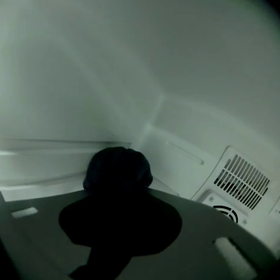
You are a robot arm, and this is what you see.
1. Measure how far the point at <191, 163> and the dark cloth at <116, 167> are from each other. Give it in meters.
0.096 meters
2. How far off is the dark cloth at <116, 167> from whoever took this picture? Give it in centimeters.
9.6 centimeters
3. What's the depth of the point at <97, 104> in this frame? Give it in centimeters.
7.1 centimeters
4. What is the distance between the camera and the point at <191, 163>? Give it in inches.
4.5 inches
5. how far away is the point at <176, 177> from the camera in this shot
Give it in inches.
4.8 inches
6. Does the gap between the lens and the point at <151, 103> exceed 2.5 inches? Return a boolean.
true
